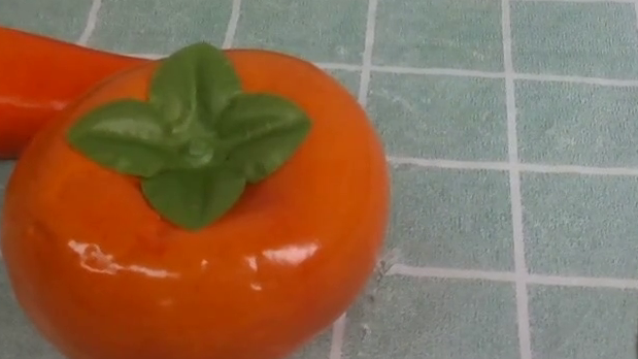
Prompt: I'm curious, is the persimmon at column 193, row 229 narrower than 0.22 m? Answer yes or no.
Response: yes

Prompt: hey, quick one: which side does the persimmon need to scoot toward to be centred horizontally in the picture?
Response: right

